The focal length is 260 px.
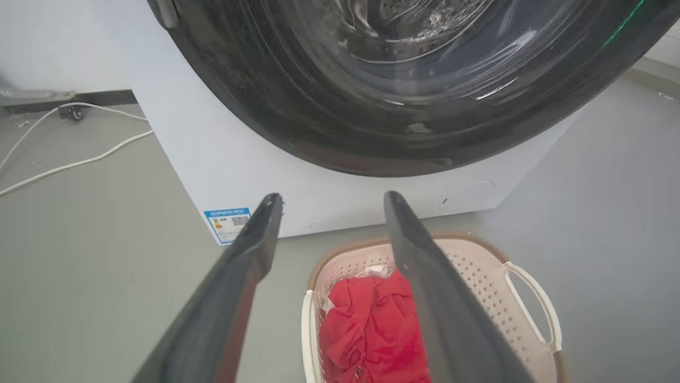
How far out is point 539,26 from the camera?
11.06 inches

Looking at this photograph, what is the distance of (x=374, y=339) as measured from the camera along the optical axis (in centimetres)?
37.6

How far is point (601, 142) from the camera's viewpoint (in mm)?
855

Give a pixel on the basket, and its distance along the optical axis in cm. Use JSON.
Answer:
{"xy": [483, 275], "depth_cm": 42.1}

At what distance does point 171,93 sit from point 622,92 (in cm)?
171.7

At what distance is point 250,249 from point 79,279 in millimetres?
671

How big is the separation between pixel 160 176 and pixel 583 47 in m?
0.865

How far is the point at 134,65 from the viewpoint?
23.6cm

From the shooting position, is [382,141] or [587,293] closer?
[382,141]

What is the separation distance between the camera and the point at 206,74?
0.224 meters

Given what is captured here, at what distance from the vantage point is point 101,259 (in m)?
0.527

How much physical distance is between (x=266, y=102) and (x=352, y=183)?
0.725 feet

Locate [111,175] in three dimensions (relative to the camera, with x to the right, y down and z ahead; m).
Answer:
(-0.609, -0.024, 0.682)

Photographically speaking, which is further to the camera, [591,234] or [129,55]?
[591,234]

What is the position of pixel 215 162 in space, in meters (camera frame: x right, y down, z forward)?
(-0.165, -0.029, 0.348)

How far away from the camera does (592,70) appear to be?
0.291m

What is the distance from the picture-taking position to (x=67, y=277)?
19.66 inches

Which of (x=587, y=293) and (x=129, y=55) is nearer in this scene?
(x=129, y=55)
